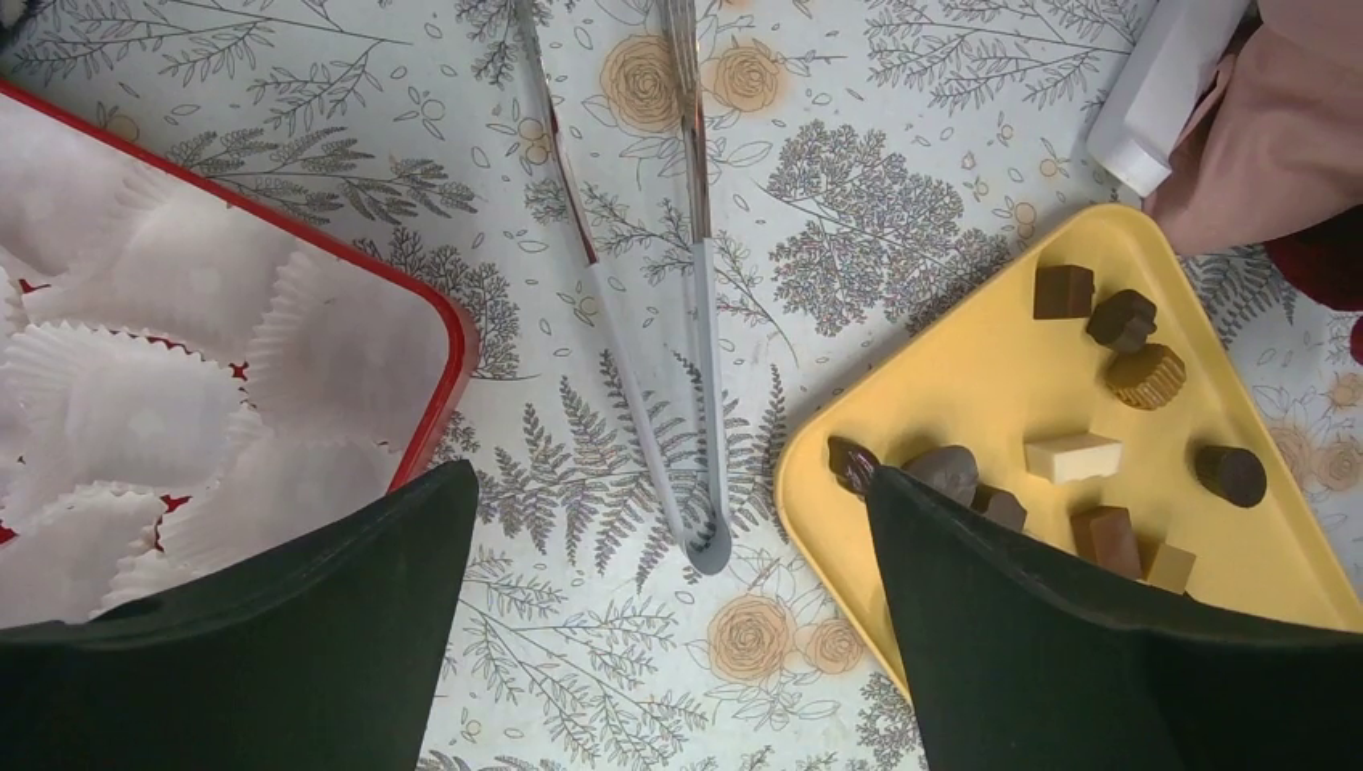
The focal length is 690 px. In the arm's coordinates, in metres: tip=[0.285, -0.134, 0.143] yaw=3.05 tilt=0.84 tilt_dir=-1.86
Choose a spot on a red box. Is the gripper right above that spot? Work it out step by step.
Red box: pixel (458, 342)
Spot straight below the gripper: (609, 421)
Error right in the image: about -0.053 m
Error up in the image: about 0.030 m
Image right, in the arm's axes = (cos(yaw), sin(yaw)) = (cos(3.05), sin(3.05)) = (-0.996, 0.091)
Image up, in the arm's axes = (-sin(yaw), cos(yaw)) = (-0.091, -0.996)
Move = error right * image right + error up * image up = -0.053 * (-0.996, 0.091) + 0.030 * (-0.091, -0.996) = (0.050, -0.035) m
Target = tip + move = (0.285, -0.134) + (0.050, -0.035) = (0.335, -0.169) m
Distance to move = sqrt(0.050^2 + (-0.035)^2) = 0.061 m
Lined up (within 0.02 m)? 0.061 >= 0.02, so no
